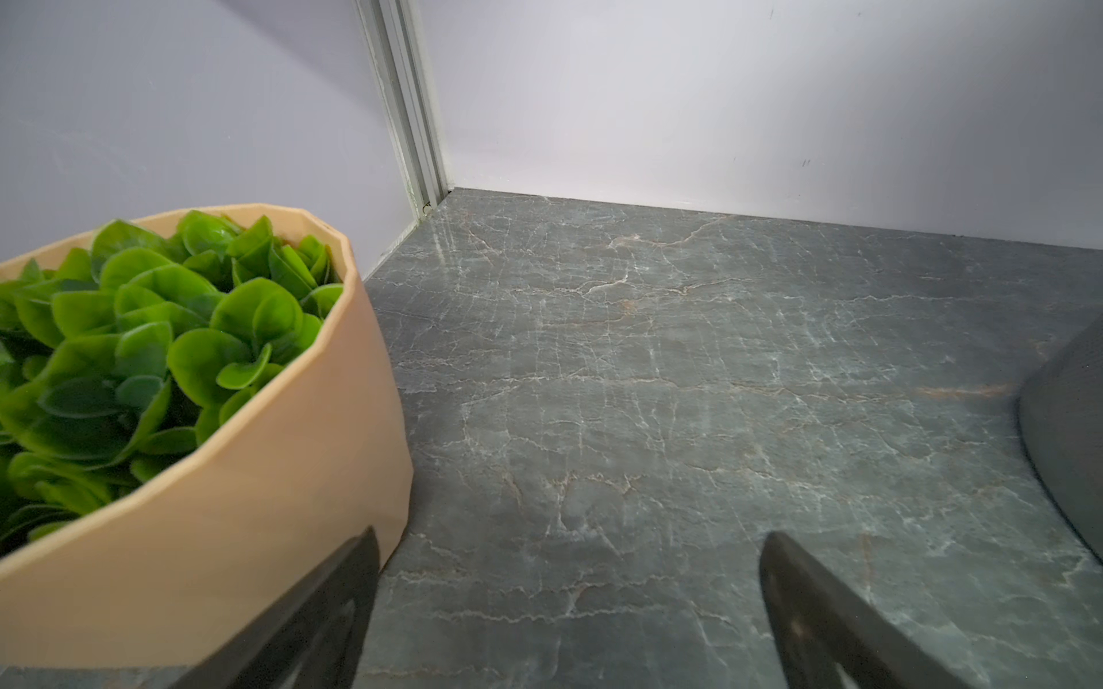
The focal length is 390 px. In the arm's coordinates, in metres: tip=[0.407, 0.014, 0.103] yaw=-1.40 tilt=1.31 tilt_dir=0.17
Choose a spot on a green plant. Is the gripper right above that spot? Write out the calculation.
Green plant: at (147, 336)
Spot straight below the gripper: (560, 657)
Offset right in the picture ≈ -0.110 m
Offset up in the picture ≈ 0.044 m
Picture right, in the arm's axes = (cos(yaw), sin(yaw)) = (cos(-1.40), sin(-1.40)) = (0.170, -0.985)
Picture up, in the arm's axes = (-sin(yaw), cos(yaw)) = (0.985, 0.170)
Move = offset right × picture right + offset up × picture up = -0.110 × (0.170, -0.985) + 0.044 × (0.985, 0.170) = (0.025, 0.116) m
New position = tip + move = (0.407, 0.014) + (0.025, 0.116) = (0.432, 0.130) m
Length of the move = √(0.025² + 0.116²) = 0.119 m
Lined up (within 0.02 m)? 0.119 ≥ 0.02, so no
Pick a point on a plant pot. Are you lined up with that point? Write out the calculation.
Plant pot: at (147, 582)
Spot straight below the gripper: (560, 657)
Offset right in the picture ≈ -0.090 m
Offset up in the picture ≈ -0.004 m
Picture right, in the arm's axes = (cos(yaw), sin(yaw)) = (cos(-1.40), sin(-1.40)) = (0.170, -0.985)
Picture up, in the arm's axes = (-sin(yaw), cos(yaw)) = (0.985, 0.170)
Move = offset right × picture right + offset up × picture up = -0.090 × (0.170, -0.985) + (-0.004) × (0.985, 0.170) = (-0.019, 0.088) m
New position = tip + move = (0.407, 0.014) + (-0.019, 0.088) = (0.388, 0.102) m
Length of the move = √((-0.019)² + 0.088²) = 0.090 m
Lined up (within 0.02 m)? 0.090 ≥ 0.02, so no
